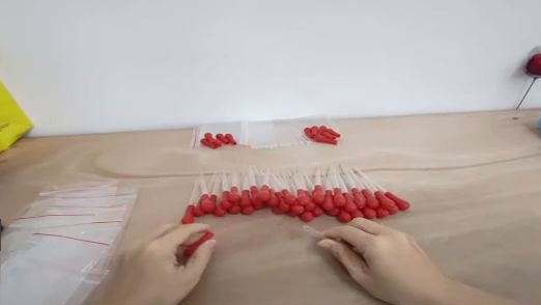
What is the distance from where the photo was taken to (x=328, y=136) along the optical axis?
568 mm

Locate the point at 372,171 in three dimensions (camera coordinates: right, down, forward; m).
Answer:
(0.150, 0.037, 0.474)

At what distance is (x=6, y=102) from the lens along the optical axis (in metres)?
0.62

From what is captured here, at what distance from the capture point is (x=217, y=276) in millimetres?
326

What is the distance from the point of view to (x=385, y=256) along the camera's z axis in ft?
0.90

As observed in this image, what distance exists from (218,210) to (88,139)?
37.9cm

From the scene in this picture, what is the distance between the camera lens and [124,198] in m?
0.45

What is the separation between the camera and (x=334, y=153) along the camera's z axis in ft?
1.75

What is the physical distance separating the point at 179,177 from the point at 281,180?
6.06 inches

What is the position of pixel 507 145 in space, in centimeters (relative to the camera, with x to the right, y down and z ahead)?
(40.1, -1.6, 54.0)

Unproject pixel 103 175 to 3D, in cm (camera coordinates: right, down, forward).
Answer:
(-25.2, 4.6, 50.6)

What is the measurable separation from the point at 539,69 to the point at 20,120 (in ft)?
3.23

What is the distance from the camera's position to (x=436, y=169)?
47.7 cm

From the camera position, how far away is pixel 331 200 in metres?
0.39

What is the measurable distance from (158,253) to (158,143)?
35.4 centimetres

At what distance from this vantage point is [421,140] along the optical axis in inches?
22.09

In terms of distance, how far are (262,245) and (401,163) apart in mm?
271

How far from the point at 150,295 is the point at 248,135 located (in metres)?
0.39
